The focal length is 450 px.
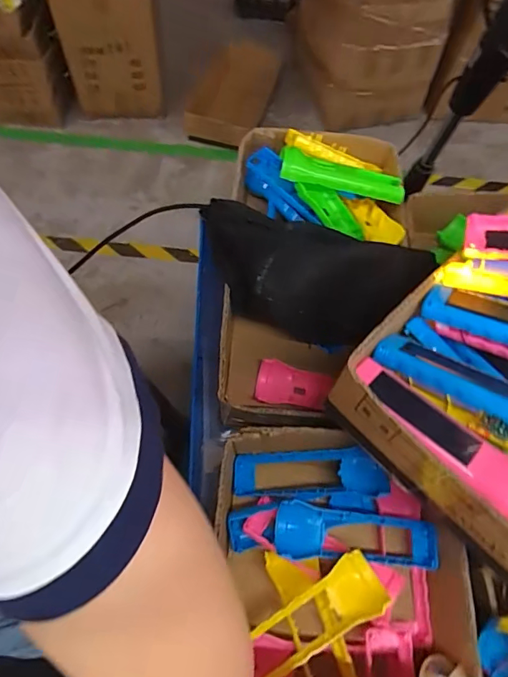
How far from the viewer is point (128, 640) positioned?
0.580ft

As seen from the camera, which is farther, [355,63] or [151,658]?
[355,63]

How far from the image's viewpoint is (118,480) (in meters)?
0.16

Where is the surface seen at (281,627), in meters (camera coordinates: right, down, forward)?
(0.026, 0.280, 0.437)

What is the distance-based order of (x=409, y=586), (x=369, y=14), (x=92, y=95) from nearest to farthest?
(x=409, y=586)
(x=369, y=14)
(x=92, y=95)

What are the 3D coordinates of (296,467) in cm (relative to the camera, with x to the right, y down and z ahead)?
(4.6, 14.2, 49.6)

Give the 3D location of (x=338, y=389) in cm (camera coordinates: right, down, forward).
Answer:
(7.0, 4.3, 37.4)

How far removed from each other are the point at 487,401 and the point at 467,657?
0.21 meters

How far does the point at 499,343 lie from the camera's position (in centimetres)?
39.1

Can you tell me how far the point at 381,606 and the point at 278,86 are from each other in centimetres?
211.7

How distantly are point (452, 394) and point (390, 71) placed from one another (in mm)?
1336

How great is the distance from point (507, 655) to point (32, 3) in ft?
5.63

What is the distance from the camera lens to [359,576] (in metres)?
0.41

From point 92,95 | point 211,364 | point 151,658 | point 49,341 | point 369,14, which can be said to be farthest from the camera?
point 92,95

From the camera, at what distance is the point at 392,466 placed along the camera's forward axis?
37.4 cm

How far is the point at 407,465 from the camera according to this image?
35.2cm

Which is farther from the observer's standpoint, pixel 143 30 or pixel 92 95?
pixel 92 95

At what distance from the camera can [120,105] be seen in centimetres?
148.6

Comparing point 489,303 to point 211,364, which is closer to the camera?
point 489,303

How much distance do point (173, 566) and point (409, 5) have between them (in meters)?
1.49

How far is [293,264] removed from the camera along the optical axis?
18.72 inches

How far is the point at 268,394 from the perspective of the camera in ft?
1.71

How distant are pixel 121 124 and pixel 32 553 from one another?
1641 mm
